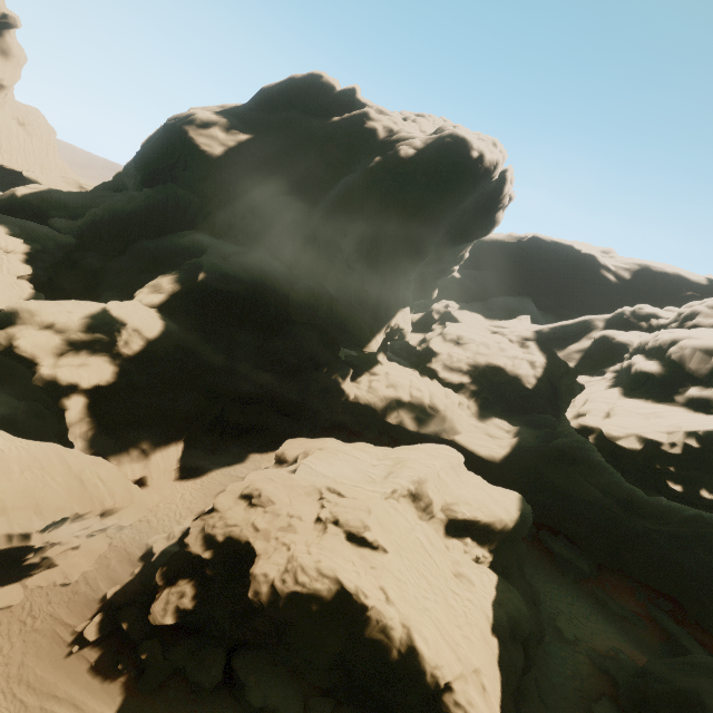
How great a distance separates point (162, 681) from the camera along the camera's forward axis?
49.4 feet

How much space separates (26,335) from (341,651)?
25.7m

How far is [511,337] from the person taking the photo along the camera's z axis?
159ft

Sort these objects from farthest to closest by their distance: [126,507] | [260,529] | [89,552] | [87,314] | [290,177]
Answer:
[290,177]
[87,314]
[126,507]
[89,552]
[260,529]

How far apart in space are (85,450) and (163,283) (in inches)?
563

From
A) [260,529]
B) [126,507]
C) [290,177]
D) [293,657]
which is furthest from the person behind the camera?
[290,177]

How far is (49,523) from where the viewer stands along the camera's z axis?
18.0 m

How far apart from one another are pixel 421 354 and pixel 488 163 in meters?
24.6

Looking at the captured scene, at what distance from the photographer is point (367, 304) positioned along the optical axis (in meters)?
38.6

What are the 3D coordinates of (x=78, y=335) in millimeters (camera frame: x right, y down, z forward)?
(-18603, -1379, 23859)

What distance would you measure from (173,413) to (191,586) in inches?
485

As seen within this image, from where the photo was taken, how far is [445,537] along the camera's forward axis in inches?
781

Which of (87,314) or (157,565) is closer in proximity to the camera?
(157,565)

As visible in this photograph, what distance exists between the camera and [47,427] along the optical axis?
1254 inches

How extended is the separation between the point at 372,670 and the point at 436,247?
39595 mm

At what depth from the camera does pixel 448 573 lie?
18.2 m

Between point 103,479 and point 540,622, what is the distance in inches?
1026

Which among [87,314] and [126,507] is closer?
[126,507]

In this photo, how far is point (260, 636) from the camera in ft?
49.2

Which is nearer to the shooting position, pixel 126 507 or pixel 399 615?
pixel 399 615

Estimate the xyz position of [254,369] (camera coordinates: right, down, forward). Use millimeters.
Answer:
(-8882, 1116, 31062)

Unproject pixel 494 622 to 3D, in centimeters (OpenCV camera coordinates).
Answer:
(650, 1255, 1684)

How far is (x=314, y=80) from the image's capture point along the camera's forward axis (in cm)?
4681
